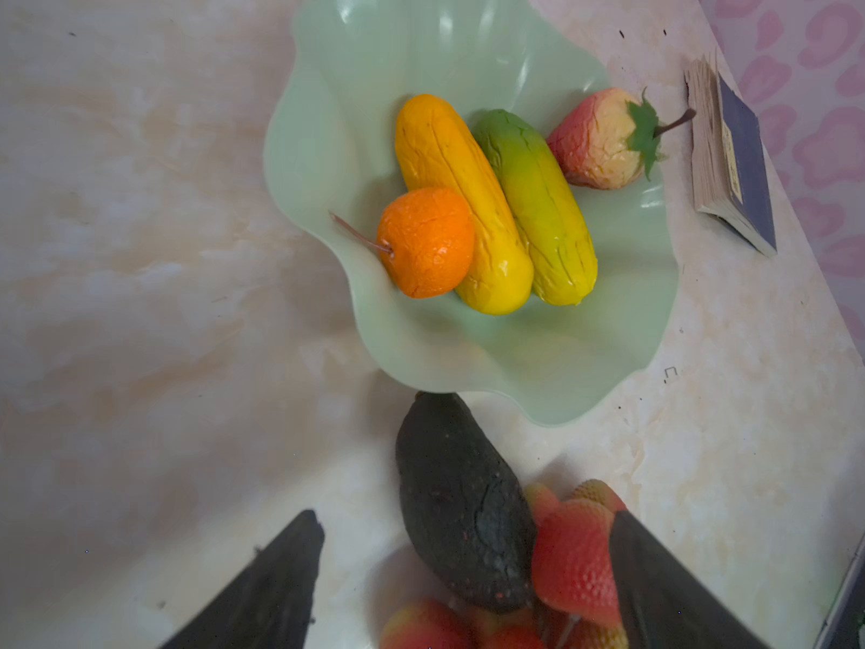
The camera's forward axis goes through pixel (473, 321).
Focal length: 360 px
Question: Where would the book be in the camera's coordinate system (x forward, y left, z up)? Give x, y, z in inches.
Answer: (14.1, -10.3, 5.6)

